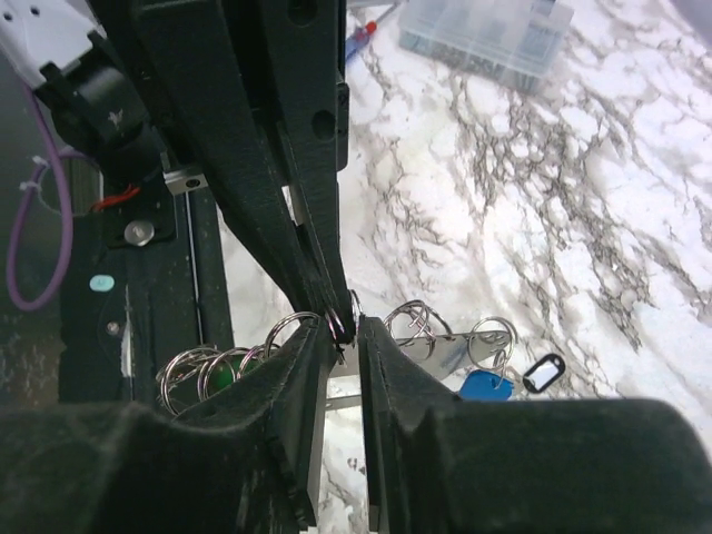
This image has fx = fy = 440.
Distance of the spot at pixel <292, 385> from camera < 16 centimeters?
[A] Yes
[B] No
A
Please estimate how far the spot at pixel <292, 385> lies from the spot at pixel <204, 288>.
[A] 37.5 centimeters
[B] 25.0 centimeters
A
What's farther from the viewpoint: the spot at pixel <244, 196> or the spot at pixel <566, 99>?
[A] the spot at pixel <566, 99>
[B] the spot at pixel <244, 196>
A
Please tell me the depth of the spot at pixel <90, 243> as seen from the camera.
[A] 80.1 centimeters
[B] 44.4 centimeters
B
camera to the spot at pixel <235, 106> distance pls
[A] 1.7 centimeters
[B] 12.3 centimeters
[C] 6.4 centimeters
[D] 3.3 centimeters
B
How far from the spot at pixel <280, 306> is the spot at pixel <235, 106>?
[A] 58.4 centimeters
[B] 31.7 centimeters
B
How far from the camera would you say the spot at pixel <280, 306> is?
[A] 75.7 centimeters
[B] 42.6 centimeters
B
